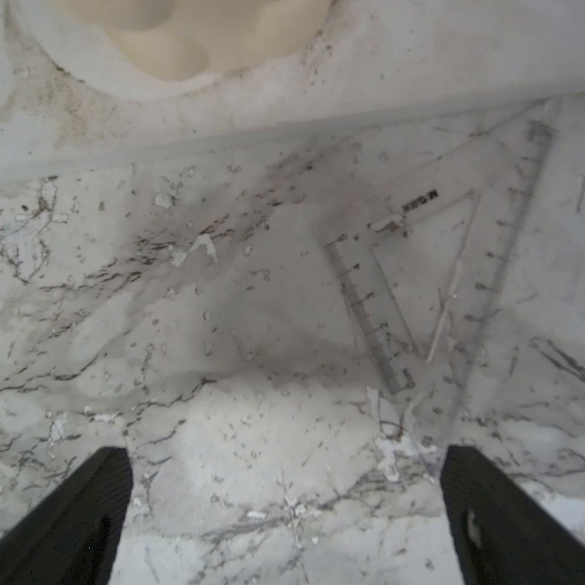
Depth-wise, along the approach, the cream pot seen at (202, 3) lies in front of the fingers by 2.8 cm.
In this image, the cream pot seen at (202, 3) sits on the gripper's left.
